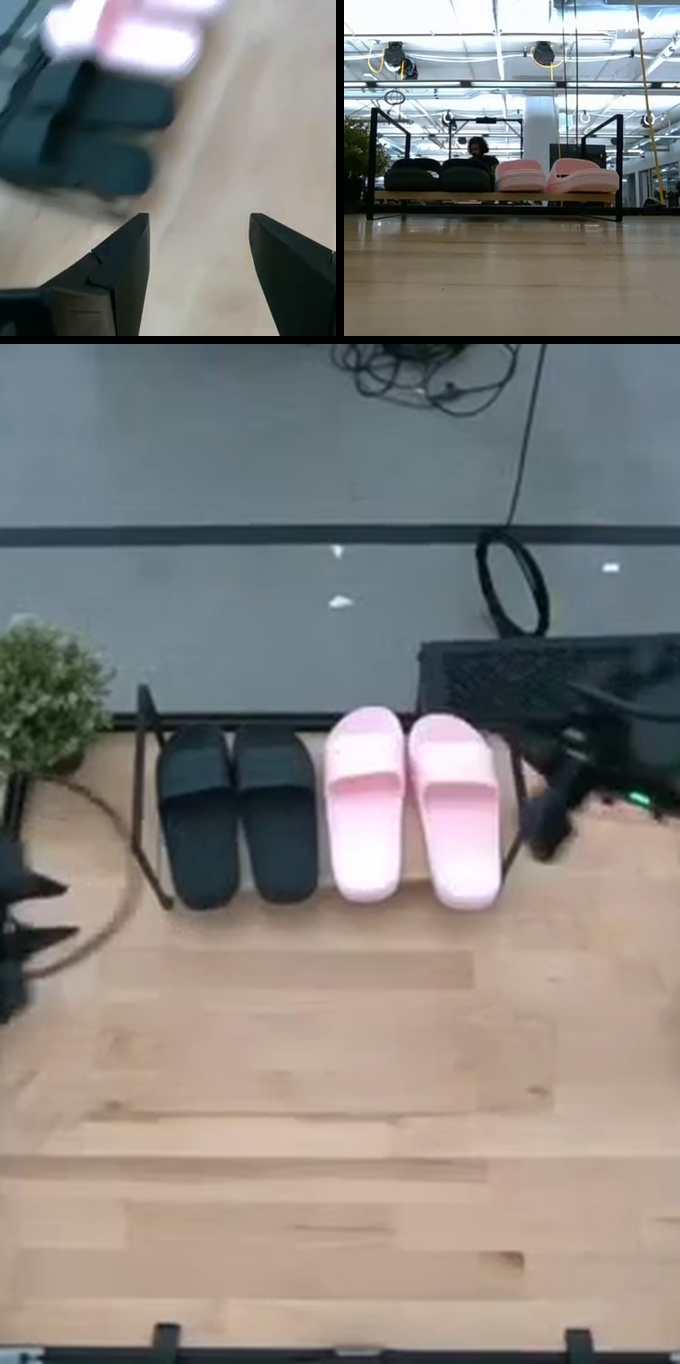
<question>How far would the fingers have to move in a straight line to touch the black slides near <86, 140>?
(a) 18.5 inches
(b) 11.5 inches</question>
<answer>b</answer>
